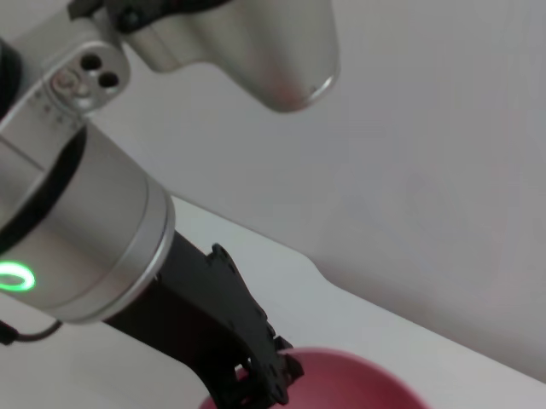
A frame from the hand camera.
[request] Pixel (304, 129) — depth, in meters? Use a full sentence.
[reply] The range from the camera to pixel (304, 129) is 0.495 m.
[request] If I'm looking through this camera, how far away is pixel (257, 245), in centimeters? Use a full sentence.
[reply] Seen from the camera, pixel (257, 245) lies at a depth of 58.8 cm.
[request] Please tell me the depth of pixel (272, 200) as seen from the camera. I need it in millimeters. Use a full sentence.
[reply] The distance between the lens and pixel (272, 200) is 564 mm.
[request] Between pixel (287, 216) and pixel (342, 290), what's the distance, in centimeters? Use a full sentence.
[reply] The distance from pixel (287, 216) to pixel (342, 290) is 9.9 cm.
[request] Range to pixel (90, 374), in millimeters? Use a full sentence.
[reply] Pixel (90, 374) is at a depth of 425 mm.
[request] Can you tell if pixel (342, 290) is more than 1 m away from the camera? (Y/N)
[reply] N
